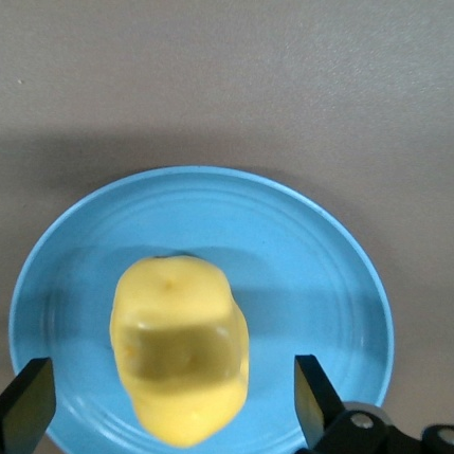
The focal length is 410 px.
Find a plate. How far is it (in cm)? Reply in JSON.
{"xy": [307, 288], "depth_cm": 20.8}
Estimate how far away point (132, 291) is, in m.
0.18
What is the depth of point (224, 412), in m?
0.18
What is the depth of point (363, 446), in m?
0.10
